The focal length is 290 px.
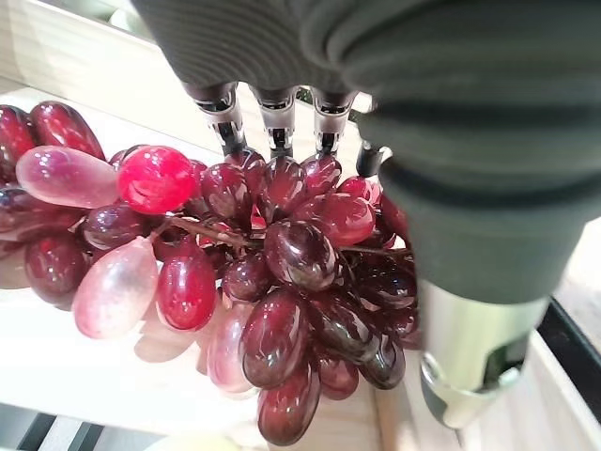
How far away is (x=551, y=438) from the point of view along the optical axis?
7.9 centimetres

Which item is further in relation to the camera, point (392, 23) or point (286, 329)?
point (286, 329)

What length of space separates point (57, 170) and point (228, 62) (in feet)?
0.240

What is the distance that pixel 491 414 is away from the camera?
9.5cm

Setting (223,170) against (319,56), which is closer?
(319,56)

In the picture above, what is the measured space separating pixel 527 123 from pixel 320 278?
0.213ft

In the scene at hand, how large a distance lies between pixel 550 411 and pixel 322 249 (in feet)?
0.259

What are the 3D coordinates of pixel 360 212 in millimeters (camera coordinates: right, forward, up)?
(22, 122, 12)

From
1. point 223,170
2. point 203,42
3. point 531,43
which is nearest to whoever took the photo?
point 531,43

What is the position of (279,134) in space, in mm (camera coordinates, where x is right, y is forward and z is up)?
(-14, 150, 55)

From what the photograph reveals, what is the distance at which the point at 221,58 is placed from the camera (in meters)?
0.066

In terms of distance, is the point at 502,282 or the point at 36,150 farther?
the point at 36,150

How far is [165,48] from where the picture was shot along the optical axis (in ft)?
0.221

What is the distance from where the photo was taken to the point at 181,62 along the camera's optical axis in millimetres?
69

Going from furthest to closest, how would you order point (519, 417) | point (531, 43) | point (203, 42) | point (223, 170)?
point (223, 170), point (519, 417), point (203, 42), point (531, 43)

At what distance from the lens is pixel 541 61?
0.134 feet

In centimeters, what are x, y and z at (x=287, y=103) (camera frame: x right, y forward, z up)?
(-0.8, 12.7, 6.0)

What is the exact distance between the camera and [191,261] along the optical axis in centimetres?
11.1

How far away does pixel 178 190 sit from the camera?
11.2 cm

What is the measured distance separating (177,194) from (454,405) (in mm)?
113

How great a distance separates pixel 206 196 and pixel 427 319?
97mm

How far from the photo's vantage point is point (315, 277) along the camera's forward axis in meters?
0.094

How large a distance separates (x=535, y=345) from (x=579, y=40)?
90 millimetres
